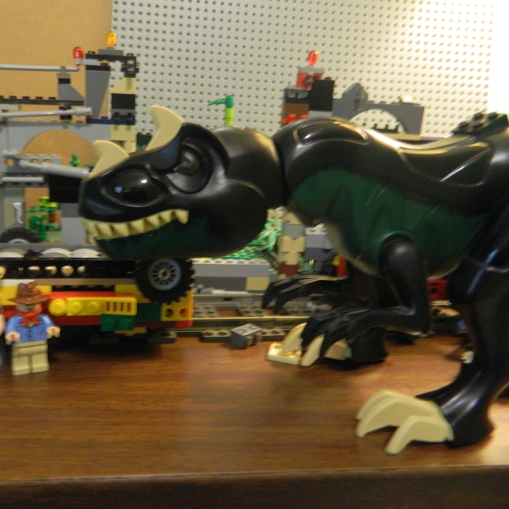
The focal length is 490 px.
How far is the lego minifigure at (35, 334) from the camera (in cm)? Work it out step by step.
Endpoints: (26, 283), (38, 372)
Actual size ≈ 4.1 cm
Apparent size = √((38 - 26)² + (372 - 283)²) = 90 px
Distance from the camera = focal length · actual size / apparent size = 490 · 4.1 / 90 = 22.3 cm
